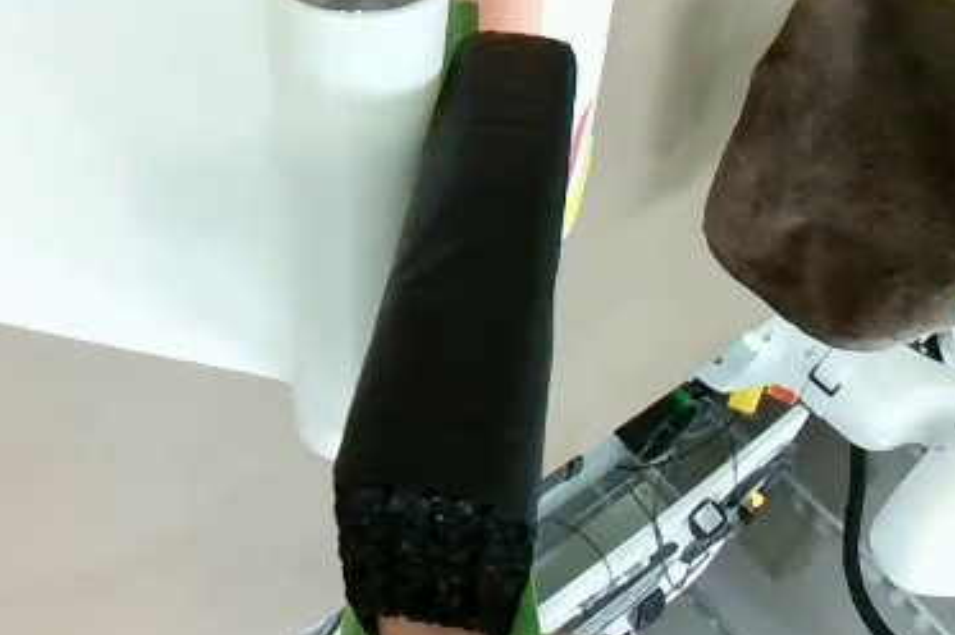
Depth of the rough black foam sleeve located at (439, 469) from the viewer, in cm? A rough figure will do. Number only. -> 8
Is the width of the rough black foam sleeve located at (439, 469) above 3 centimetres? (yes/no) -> no
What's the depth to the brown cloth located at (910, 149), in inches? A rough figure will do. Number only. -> 11
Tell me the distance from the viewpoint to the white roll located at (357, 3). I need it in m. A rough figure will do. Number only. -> 0.12
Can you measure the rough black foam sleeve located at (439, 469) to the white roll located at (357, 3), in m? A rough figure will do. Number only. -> 0.07
